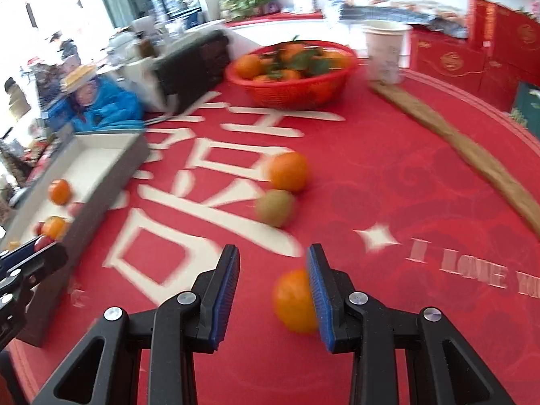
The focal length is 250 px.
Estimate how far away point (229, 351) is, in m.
0.126
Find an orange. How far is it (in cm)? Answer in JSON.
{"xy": [293, 301], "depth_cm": 10.5}
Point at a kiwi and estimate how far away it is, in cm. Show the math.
Location: (275, 208)
Edge pixels: (257, 199), (293, 215)
Size in pixels = sqrt((293 - 257)^2 + (215 - 199)^2) = 39 px
True size ≈ 2.8 cm
Distance = focal length * true size / size in pixels = 250 * 2.8 / 39 = 17.9 cm
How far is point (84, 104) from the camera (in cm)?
33.7
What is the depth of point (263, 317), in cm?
13.9
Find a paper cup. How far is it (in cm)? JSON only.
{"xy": [385, 51], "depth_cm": 26.1}
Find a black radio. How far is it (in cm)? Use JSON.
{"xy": [190, 73], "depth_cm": 32.8}
